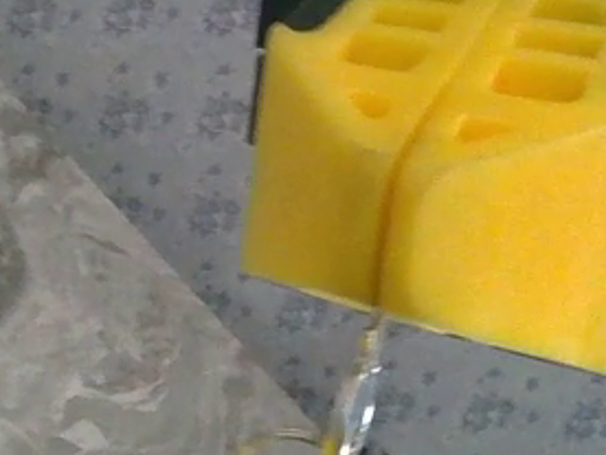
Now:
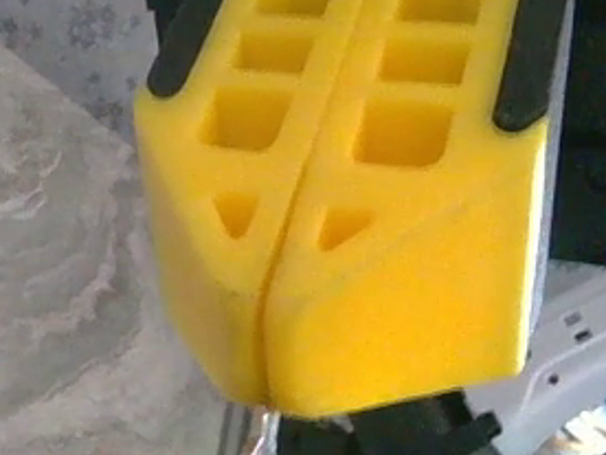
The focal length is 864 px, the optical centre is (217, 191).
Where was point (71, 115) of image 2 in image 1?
[189, 304]
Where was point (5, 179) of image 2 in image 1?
[133, 366]
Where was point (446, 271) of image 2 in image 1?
moved
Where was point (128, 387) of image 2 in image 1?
out of view
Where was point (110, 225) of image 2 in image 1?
[222, 424]
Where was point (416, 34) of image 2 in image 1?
moved
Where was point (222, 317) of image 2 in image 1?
moved
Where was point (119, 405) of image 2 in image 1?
out of view
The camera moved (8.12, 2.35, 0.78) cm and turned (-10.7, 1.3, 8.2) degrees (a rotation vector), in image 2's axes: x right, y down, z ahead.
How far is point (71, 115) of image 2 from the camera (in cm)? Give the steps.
In image 1: (189, 304)
Lens distortion: small
With the camera's turn undone = (189, 304) rotated by (10.7, -1.3, -8.2) degrees = (174, 147)
Parallax in x = 174 − 71 = 103 px
Pixels from centre = 174 − 217 = -43 px
Depth = (focal length × move right − pixels from centre × move ahead) / parallax = (864 × 8.12 − (-43) × 0.78) / 103 = (7015.68 − (-33.54)) / 103 = 7049.22 / 103 = 68.4 cm
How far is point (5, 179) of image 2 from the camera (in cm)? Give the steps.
In image 1: (133, 366)
Lens distortion: small
With the camera's turn undone = (133, 366) rotated by (10.7, -1.3, -8.2) degrees = (129, 214)
Parallax in x = 129 − 5 = 124 px
Pixels from centre = 129 − 217 = -88 px
Depth = (focal length × move right − pixels from centre × move ahead) / parallax = (864 × 8.12 − (-88) × 0.78) / 124 = (7015.68 − (-68.64)) / 124 = 7084.32 / 124 = 57.1 cm
